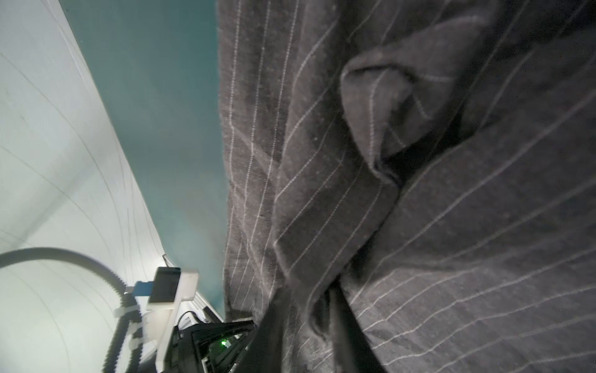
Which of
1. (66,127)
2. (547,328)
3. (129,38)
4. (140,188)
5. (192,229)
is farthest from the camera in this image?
(140,188)

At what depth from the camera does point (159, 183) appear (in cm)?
36.3

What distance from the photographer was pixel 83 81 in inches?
15.08

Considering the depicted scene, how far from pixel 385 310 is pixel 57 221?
62.7 centimetres

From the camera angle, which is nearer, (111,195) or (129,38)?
(129,38)

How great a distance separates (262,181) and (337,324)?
0.08 metres

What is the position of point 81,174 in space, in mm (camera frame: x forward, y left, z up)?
(425, 451, 12)

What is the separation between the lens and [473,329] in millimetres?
98

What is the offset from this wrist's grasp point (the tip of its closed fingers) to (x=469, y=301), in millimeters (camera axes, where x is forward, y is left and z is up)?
(-2, -75, 1)

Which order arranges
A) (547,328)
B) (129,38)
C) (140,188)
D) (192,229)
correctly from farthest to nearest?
(140,188), (192,229), (129,38), (547,328)

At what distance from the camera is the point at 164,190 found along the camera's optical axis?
1.186ft

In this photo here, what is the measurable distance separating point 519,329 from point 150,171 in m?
0.47

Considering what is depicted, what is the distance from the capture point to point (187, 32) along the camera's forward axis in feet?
0.53

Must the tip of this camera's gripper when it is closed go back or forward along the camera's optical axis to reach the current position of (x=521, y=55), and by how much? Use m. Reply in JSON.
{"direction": "back", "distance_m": 0.038}

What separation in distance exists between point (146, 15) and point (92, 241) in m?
0.53

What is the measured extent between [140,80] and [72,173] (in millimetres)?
325

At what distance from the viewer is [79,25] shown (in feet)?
1.05

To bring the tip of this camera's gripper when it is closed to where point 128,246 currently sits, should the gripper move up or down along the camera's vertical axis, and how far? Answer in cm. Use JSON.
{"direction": "down", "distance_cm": 11.0}

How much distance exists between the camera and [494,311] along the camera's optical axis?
8.7 centimetres

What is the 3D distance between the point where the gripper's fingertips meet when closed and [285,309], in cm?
1.0

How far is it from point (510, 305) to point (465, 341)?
0.04m

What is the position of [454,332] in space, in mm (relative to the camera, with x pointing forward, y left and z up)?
(105, -77, -71)

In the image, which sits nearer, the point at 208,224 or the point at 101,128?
the point at 208,224

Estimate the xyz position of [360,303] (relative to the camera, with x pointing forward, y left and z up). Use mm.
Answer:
(131, -37, -72)

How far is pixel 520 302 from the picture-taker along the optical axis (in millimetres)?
79

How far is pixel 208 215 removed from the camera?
27.2cm

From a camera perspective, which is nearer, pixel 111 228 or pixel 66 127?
pixel 66 127
